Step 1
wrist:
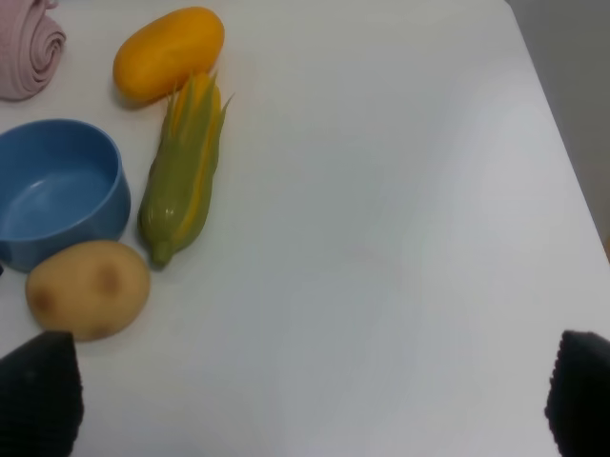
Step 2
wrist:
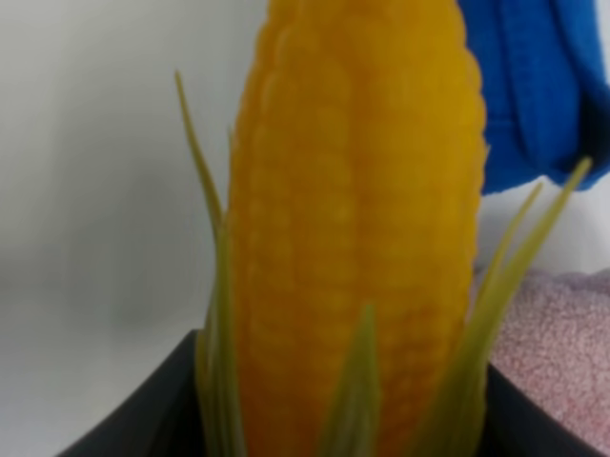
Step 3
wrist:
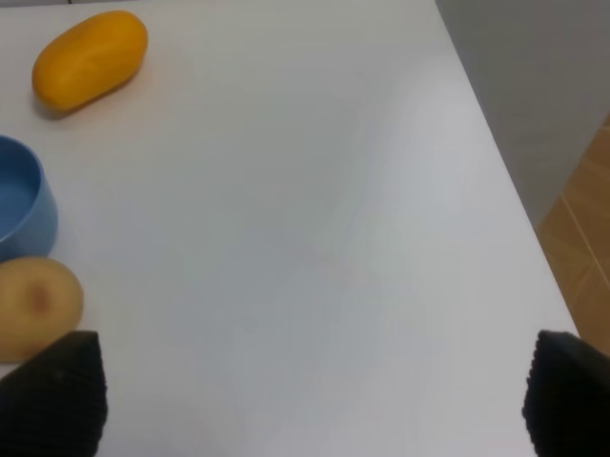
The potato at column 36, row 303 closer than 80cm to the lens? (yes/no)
yes
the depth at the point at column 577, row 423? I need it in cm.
About 10.3cm.
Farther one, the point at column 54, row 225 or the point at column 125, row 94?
the point at column 125, row 94
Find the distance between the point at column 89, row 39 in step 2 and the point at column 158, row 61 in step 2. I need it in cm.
I'd say 2.0cm.
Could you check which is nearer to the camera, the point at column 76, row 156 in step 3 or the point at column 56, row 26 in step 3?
Closer: the point at column 76, row 156 in step 3
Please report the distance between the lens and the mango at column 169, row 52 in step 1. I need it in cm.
Roughly 51.2cm.
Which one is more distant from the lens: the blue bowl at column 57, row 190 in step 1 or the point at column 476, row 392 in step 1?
It would be the blue bowl at column 57, row 190 in step 1.
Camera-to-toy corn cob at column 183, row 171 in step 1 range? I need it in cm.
43.4cm.
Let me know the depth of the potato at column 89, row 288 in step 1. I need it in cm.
Estimated at 35.7cm.
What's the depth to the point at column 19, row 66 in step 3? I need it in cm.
Roughly 58.4cm.
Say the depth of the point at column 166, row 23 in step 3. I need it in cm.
About 63.7cm.
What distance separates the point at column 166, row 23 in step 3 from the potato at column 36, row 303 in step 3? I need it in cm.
Roughly 39.7cm.
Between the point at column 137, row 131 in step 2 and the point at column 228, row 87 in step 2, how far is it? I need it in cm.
My estimate is 3.3cm.
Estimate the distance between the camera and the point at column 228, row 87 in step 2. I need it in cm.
About 18.2cm.
